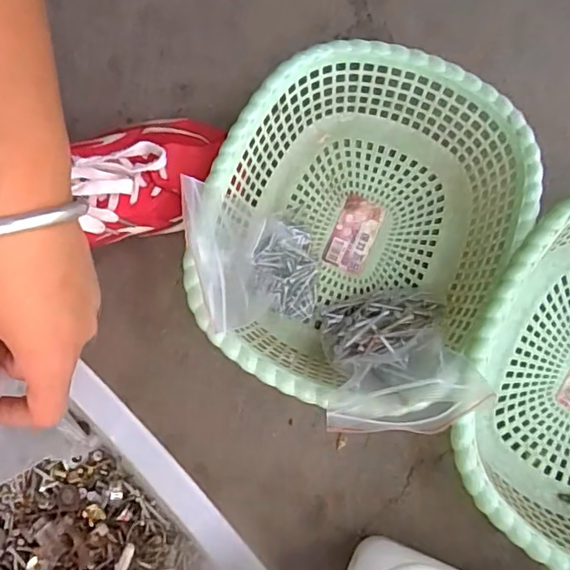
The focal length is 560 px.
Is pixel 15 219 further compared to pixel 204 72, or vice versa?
pixel 204 72

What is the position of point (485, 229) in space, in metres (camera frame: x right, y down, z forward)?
(0.160, -0.044, 0.444)

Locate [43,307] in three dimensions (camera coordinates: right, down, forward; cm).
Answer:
(-11.1, 1.0, 25.7)

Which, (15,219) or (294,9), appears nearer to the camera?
(15,219)

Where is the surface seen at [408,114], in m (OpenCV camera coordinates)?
(0.105, -0.145, 0.469)

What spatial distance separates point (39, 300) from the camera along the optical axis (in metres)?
0.255

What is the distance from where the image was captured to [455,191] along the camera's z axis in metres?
0.474

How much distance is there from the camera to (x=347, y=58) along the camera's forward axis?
1.402 feet

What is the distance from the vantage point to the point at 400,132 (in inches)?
18.95

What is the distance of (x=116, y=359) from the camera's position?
18.02 inches

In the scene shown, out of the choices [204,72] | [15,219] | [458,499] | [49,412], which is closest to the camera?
[15,219]

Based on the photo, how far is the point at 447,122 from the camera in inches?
17.96

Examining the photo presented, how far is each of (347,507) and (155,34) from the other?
1.471 feet

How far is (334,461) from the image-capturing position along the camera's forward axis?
0.449m

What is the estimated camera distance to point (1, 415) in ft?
0.992

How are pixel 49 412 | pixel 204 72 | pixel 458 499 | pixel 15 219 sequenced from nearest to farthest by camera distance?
1. pixel 15 219
2. pixel 49 412
3. pixel 458 499
4. pixel 204 72

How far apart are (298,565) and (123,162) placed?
0.335m

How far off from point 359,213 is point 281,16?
0.664 feet

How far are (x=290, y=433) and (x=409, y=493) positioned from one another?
0.105m

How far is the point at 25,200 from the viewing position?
24.1 centimetres

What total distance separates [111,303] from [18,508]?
0.171 meters

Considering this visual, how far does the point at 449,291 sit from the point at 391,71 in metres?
0.181

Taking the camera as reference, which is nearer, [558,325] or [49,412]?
[49,412]
